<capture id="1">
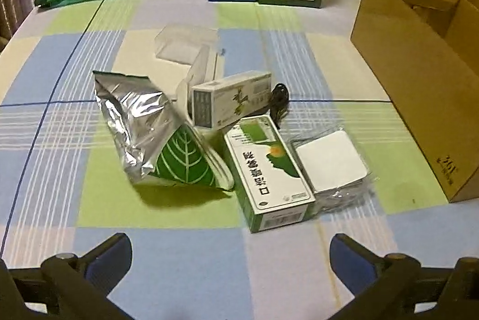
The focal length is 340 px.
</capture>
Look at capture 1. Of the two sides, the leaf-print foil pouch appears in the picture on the left.
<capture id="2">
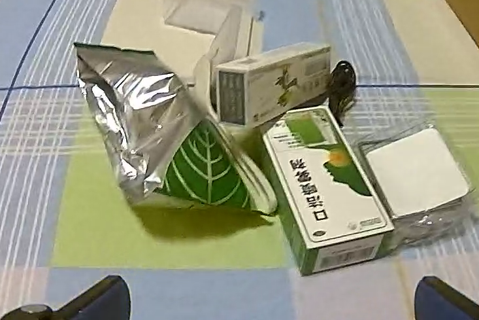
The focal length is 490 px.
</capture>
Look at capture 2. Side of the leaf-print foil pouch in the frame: left.
